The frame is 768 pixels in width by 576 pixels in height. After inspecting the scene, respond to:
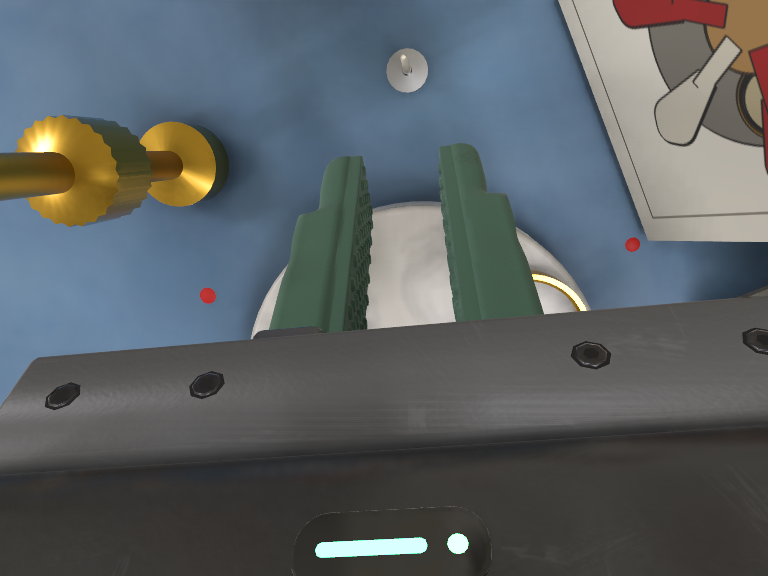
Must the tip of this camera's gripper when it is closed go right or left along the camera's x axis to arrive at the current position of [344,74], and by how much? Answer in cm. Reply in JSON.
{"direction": "left", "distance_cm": 2.0}

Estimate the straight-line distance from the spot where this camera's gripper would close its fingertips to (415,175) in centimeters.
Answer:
5.2

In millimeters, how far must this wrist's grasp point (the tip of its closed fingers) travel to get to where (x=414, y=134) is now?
54

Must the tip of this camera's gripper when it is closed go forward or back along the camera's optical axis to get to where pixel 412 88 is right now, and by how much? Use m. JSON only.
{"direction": "forward", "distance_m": 0.042}

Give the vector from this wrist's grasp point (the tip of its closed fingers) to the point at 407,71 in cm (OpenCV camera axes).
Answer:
(0.2, -4.5, 3.5)

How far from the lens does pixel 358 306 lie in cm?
11.7

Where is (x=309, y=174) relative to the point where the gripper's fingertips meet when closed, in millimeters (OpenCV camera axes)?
(-34, -13, 53)

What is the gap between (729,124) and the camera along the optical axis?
0.152 metres

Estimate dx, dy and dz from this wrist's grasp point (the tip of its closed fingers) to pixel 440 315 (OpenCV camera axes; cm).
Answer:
(1.5, 4.1, 4.4)

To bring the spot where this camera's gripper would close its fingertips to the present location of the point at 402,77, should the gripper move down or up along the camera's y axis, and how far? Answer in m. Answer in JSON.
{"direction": "up", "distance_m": 0.046}

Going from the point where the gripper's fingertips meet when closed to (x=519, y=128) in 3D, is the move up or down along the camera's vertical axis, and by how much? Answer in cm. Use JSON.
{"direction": "up", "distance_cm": 2.8}

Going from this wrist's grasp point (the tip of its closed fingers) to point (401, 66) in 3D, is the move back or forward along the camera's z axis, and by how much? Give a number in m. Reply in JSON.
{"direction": "forward", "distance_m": 0.040}

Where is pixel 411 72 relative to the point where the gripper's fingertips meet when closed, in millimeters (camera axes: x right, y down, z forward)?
(4, -47, 40)

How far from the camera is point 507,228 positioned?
0.385ft

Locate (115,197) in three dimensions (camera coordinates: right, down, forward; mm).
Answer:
(-69, -23, 143)

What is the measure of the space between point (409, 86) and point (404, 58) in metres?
0.031

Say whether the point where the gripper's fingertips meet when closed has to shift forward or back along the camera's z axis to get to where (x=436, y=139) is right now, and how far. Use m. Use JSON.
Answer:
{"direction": "forward", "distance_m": 0.047}

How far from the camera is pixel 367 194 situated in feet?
0.503

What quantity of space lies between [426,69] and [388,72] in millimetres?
14
